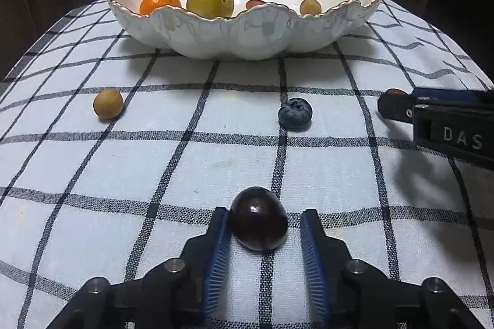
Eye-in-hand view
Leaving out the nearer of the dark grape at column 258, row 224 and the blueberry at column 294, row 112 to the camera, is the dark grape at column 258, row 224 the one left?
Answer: no
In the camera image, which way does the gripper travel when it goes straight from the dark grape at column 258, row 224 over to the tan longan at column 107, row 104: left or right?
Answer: left
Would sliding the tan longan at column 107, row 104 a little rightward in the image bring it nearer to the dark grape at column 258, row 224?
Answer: yes
